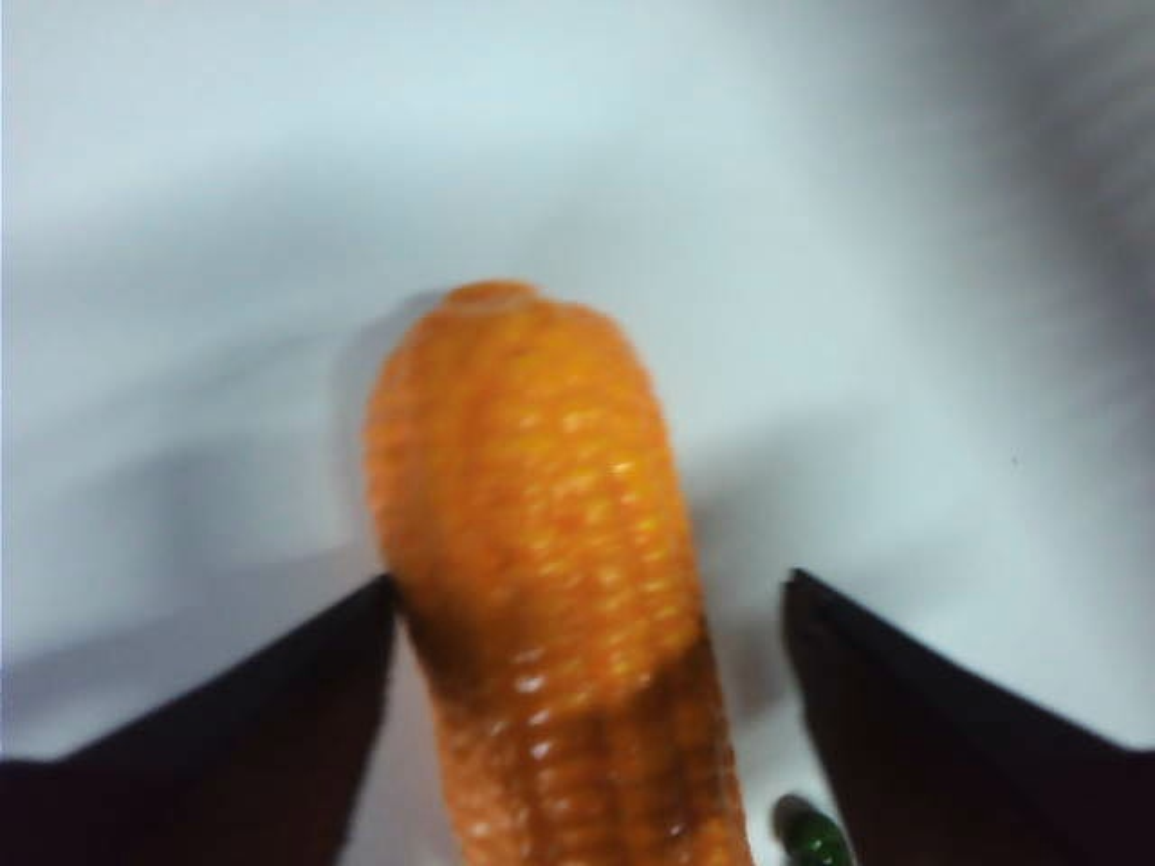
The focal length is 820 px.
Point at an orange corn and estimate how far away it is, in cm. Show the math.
Position in the image: (527, 504)
Edges: (409, 625), (692, 553)
Span in pixels = √((692 - 409)² + (625 - 553)²) = 292 px
Actual span ≈ 4.5 cm
Distance = focal length × actual span / span in pixels = 820 × 4.5 / 292 = 12.6 cm
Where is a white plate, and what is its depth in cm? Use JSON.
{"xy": [899, 365], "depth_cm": 18.6}
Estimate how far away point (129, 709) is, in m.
0.15
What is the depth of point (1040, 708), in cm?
8.9
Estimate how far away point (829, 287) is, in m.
0.19
